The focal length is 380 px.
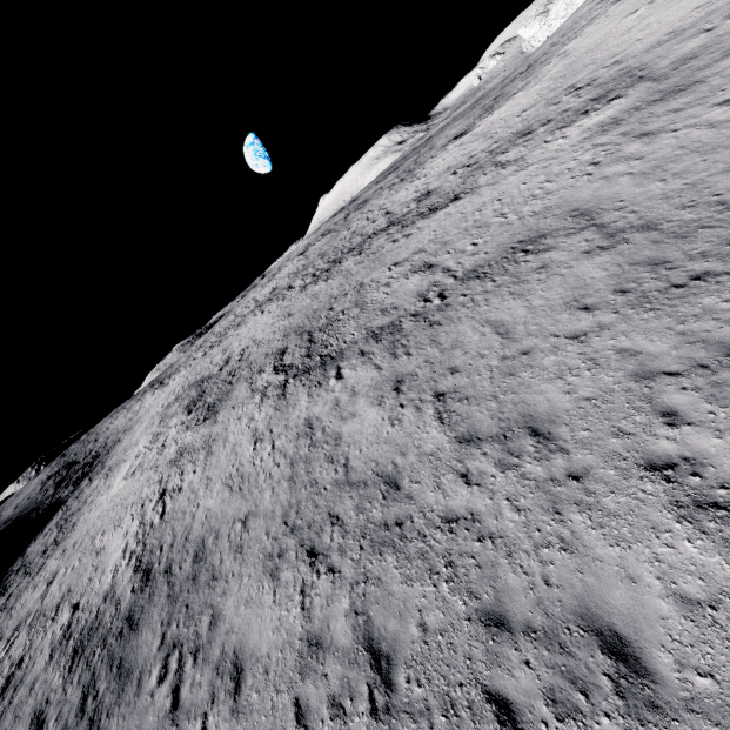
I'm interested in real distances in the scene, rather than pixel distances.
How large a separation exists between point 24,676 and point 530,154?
1341 inches

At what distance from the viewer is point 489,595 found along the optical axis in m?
6.92

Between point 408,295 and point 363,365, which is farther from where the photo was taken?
point 408,295

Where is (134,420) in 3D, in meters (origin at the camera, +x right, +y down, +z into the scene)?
(-34.89, 8.37, 56.98)

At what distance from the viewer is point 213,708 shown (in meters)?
8.73

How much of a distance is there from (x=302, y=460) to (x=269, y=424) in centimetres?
468

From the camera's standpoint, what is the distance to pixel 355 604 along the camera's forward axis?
27.6 ft

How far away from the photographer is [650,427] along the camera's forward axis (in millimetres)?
7279

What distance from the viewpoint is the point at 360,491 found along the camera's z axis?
10.9 meters

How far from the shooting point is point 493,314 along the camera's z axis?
12962mm

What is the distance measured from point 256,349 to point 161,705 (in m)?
23.8

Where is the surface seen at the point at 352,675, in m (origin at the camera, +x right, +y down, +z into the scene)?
(-0.26, 6.12, 7.39)

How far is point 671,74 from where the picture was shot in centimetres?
1624

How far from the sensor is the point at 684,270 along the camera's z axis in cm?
926

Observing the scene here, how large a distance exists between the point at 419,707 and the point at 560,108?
28.8 m

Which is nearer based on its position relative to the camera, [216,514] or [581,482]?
[581,482]

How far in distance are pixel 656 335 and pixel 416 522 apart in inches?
275

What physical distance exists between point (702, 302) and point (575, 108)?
18.5 meters

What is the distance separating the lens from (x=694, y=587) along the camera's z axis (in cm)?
541

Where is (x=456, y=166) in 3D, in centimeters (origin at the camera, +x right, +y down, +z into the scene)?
(740, -1602, 3041)

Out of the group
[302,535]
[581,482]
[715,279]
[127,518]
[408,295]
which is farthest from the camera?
[127,518]

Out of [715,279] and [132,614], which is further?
[132,614]

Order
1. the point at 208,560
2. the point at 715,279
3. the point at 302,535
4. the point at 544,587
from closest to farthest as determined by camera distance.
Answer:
the point at 544,587
the point at 715,279
the point at 302,535
the point at 208,560
